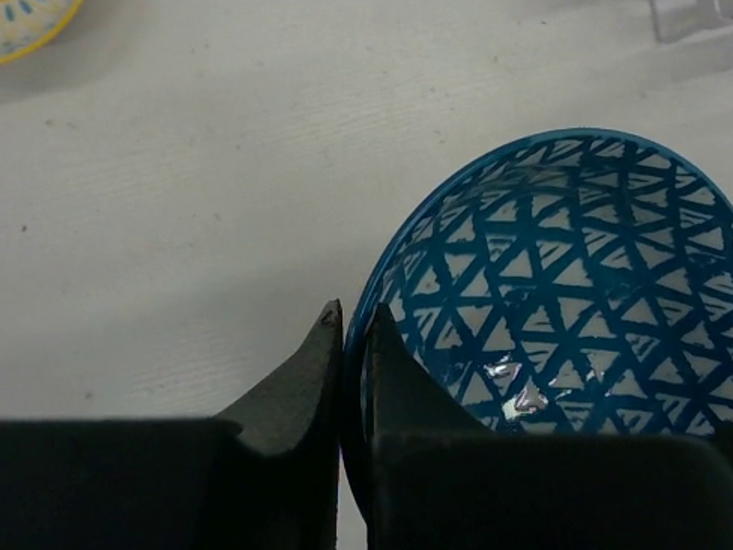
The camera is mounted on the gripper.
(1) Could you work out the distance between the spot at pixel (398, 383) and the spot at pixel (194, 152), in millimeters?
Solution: Looks like 272 millimeters.
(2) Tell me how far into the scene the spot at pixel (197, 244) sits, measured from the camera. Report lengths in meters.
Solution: The camera is 0.337 meters from the spot at pixel (197, 244).
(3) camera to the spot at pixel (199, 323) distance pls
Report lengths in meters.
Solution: Roughly 0.343 meters from the viewpoint.
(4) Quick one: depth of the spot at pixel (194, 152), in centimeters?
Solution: The camera is 33.1 centimeters from the spot at pixel (194, 152).
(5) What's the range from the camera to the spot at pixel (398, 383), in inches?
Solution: Somewhere near 3.7 inches.
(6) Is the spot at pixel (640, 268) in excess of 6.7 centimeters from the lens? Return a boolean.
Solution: true
